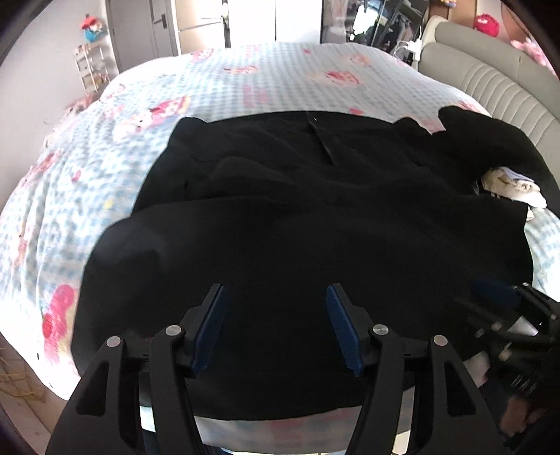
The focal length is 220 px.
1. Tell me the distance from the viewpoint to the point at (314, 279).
About 171 millimeters
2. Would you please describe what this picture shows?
A large piece of black fabric, which looks like a garment, is spread out on a bed with a pale floral cover, with dark gripper fingers in the foreground.
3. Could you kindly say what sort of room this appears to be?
It appears to be a bedroom.
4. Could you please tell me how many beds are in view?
There is one bed in view.
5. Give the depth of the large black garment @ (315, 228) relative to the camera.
About 197 millimeters
